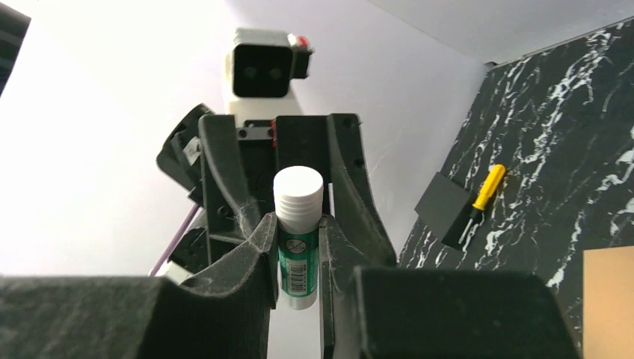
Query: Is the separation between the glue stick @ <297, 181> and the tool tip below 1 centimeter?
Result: Nope.
